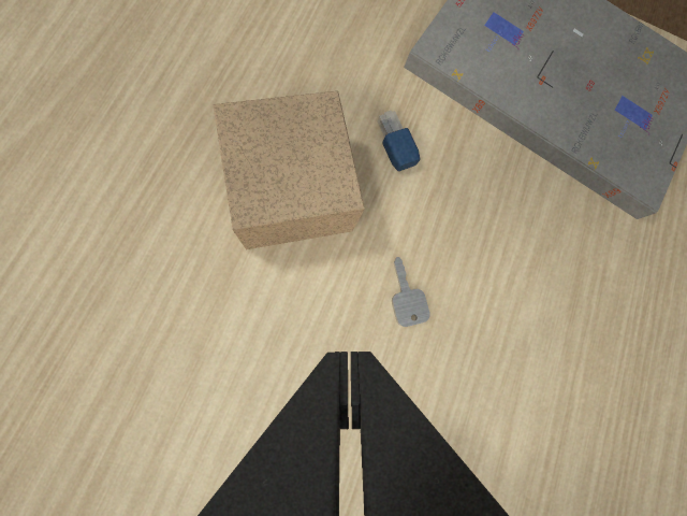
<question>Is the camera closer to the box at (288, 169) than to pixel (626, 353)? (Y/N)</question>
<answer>Y</answer>
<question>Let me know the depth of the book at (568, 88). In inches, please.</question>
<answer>approximately 9.9 inches</answer>
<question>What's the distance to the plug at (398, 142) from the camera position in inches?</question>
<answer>approximately 9.0 inches</answer>
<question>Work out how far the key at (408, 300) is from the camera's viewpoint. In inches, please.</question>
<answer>approximately 8.6 inches</answer>
